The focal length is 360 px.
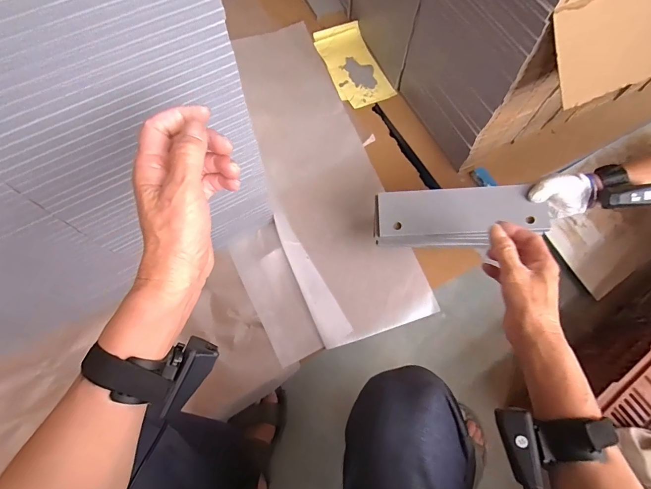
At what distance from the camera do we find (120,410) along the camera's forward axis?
27.3 cm

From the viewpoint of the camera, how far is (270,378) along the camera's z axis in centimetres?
63.5

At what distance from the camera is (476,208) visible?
60.6 centimetres

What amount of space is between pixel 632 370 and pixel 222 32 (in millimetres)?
772

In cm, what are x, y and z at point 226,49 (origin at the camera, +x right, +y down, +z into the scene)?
(-10.4, -20.5, 38.1)

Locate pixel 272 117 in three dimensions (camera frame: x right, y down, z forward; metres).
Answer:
(-0.126, -0.304, 0.866)

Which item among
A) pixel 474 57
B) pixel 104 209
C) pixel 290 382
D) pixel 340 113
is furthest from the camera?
pixel 340 113

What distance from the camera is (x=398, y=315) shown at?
721mm

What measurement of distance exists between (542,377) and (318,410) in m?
0.505

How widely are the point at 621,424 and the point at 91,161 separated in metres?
0.826

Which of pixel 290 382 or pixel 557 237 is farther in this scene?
pixel 557 237

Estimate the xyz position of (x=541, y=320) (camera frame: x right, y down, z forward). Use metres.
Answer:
(0.229, 0.081, 0.383)

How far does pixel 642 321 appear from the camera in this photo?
0.741m

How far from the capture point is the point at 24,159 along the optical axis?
1.172 feet

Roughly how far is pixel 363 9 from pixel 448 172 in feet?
1.549

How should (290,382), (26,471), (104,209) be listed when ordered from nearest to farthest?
(26,471), (104,209), (290,382)

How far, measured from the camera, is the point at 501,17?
0.567 m

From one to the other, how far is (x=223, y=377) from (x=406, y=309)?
1.192ft

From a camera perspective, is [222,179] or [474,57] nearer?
[222,179]

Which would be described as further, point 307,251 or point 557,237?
point 557,237

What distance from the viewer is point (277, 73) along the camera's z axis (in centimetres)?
89.6

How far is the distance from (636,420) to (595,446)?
0.363 metres

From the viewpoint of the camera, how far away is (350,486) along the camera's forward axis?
14.93 inches
